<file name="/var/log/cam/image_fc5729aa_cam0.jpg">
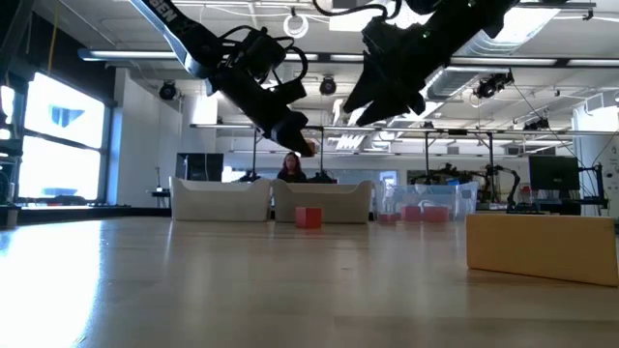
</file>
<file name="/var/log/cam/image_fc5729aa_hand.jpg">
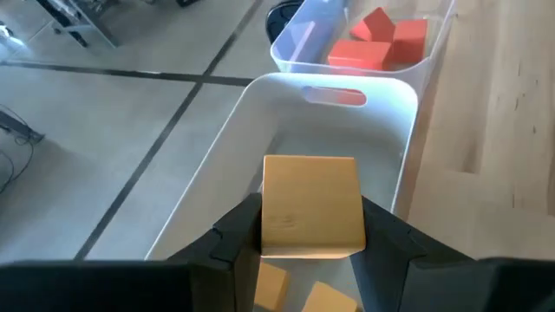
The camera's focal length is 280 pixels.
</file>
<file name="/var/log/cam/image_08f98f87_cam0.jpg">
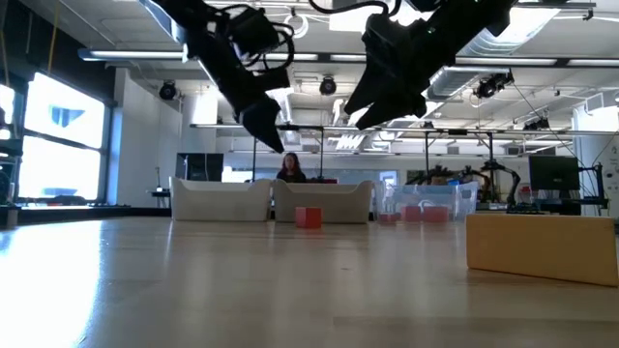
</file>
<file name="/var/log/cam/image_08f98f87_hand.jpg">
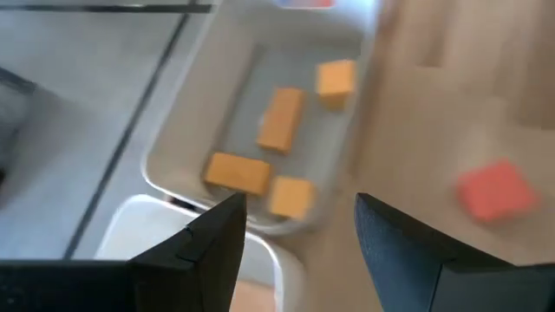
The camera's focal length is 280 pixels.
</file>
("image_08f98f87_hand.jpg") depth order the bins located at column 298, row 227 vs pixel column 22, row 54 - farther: Pixel column 22, row 54.
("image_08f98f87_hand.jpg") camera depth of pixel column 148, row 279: 4.0 centimeters.
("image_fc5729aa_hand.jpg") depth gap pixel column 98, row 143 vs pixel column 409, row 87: 185.5 centimeters.
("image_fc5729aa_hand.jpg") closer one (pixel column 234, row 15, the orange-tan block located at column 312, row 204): The orange-tan block located at column 312, row 204.
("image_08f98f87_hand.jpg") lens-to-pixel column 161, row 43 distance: 189.2 centimeters.
